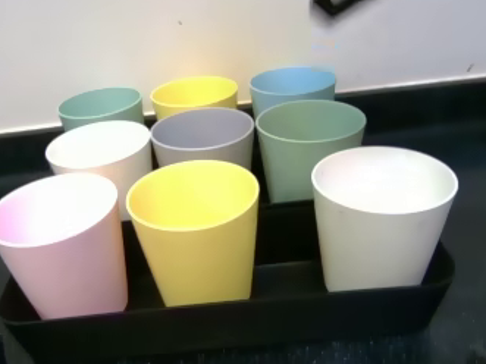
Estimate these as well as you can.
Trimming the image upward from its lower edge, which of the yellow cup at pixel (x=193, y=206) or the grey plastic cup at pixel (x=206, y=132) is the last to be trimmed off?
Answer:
The grey plastic cup.
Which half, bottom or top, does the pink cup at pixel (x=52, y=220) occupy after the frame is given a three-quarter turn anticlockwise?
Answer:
Top.
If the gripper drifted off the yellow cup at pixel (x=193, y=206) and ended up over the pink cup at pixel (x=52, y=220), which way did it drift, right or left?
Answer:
Left.
